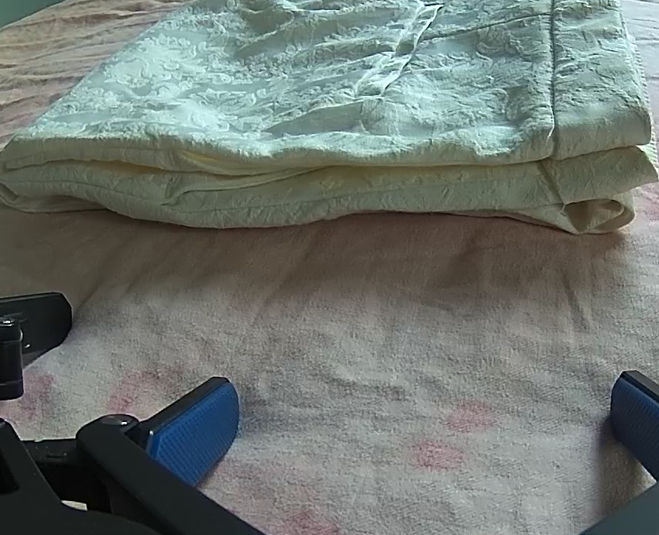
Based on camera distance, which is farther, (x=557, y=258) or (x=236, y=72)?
(x=236, y=72)

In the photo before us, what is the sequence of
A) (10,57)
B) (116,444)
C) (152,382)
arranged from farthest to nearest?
(10,57), (152,382), (116,444)

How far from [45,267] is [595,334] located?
19.2cm

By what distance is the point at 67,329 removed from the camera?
0.176 metres

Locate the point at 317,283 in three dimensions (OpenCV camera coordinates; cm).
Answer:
(-0.4, 0.5, 17.4)

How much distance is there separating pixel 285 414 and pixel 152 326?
0.185 ft

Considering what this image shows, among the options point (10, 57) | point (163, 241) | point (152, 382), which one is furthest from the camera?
point (10, 57)

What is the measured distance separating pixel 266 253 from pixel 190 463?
9.4 centimetres

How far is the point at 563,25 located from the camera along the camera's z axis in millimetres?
206

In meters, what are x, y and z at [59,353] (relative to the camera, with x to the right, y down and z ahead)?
(-0.088, 0.027, 0.169)

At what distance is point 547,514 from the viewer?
0.109 m

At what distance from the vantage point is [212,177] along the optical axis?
192 millimetres

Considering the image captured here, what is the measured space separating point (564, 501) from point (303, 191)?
0.396ft

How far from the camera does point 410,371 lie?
0.145m

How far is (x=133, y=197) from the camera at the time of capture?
0.647 ft

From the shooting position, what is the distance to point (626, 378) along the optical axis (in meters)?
0.115

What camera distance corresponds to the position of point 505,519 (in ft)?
0.363

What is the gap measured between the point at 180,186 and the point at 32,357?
3.00 inches

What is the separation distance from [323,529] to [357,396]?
0.037 m

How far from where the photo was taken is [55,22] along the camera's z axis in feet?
1.469

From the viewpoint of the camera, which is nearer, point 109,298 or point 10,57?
point 109,298

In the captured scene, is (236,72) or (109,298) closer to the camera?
(109,298)

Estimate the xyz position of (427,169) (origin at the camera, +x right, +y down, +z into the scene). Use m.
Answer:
(0.030, -0.030, 0.175)
